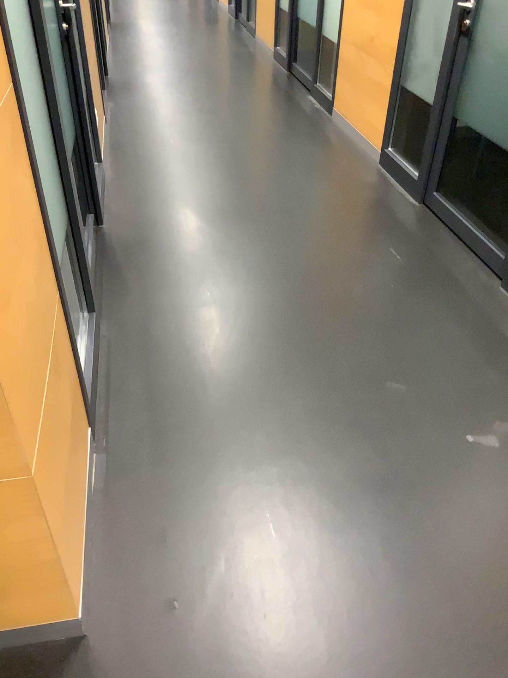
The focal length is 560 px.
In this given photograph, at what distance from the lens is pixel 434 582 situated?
1.43 m

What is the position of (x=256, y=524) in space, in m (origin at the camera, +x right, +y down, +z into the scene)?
(0.01, 0.53, 1.56)

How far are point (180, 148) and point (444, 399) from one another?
110 inches

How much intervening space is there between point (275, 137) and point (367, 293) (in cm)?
214

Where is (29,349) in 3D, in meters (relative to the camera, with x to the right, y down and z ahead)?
(-0.41, 0.03, 1.03)

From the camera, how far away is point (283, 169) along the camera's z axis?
367 cm

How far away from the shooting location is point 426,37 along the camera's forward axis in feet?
9.72

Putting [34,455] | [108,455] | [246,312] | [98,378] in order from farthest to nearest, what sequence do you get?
[246,312] → [98,378] → [108,455] → [34,455]

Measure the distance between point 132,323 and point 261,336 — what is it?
534 millimetres

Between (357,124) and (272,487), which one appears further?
(357,124)

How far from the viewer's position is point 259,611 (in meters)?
1.37

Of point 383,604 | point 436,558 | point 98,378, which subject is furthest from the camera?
point 98,378

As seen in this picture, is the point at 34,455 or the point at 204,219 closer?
the point at 34,455

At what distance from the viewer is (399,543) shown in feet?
4.99

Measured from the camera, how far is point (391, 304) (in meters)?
2.44

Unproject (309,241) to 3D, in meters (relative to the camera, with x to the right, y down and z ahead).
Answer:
(0.29, -0.46, 2.88)

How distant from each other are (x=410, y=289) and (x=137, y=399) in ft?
4.37

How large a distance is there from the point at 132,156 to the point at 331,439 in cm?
278

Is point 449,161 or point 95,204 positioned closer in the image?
point 95,204

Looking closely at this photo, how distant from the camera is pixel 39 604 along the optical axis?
122cm

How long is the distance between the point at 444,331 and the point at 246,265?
956mm

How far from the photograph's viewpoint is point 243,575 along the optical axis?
144 cm

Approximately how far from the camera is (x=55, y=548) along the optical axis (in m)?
1.14
